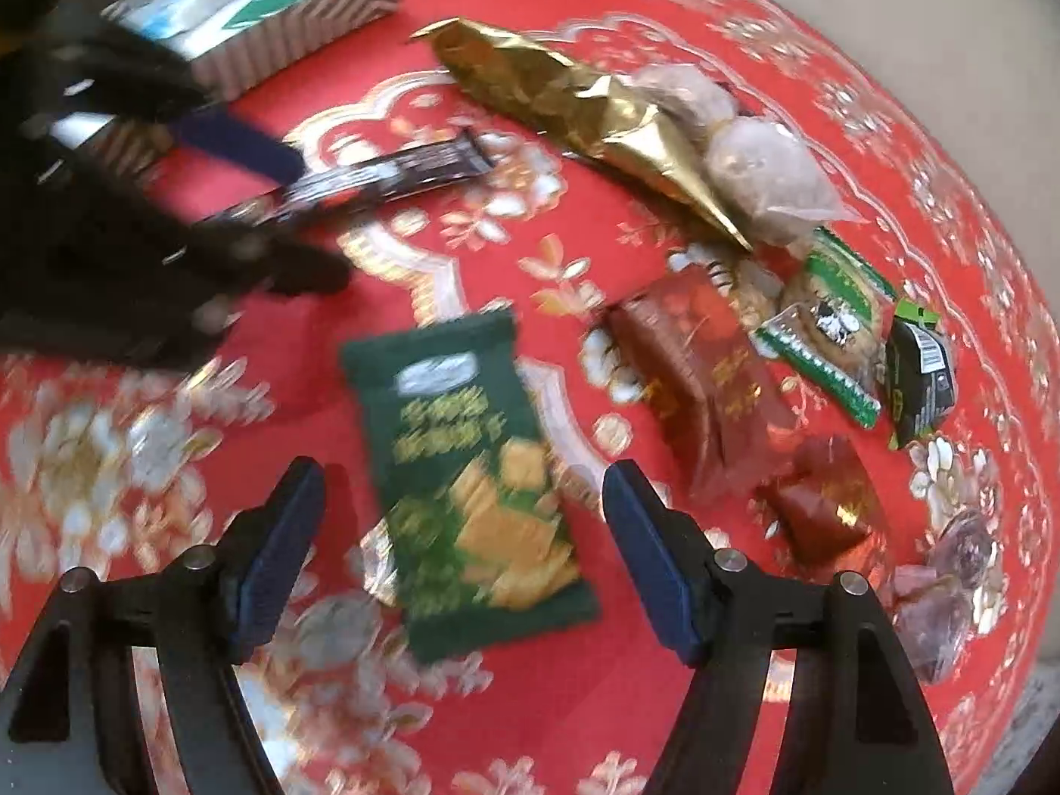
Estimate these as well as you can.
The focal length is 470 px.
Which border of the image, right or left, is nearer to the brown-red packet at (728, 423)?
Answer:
right
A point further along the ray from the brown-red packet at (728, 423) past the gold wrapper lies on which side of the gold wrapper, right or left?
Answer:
left
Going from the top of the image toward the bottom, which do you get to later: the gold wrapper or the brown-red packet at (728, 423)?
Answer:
the brown-red packet
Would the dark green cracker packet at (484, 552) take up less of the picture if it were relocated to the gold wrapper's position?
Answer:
yes
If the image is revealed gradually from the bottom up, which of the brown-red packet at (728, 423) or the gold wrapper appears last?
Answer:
the gold wrapper
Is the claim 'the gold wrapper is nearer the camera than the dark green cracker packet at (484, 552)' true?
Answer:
no
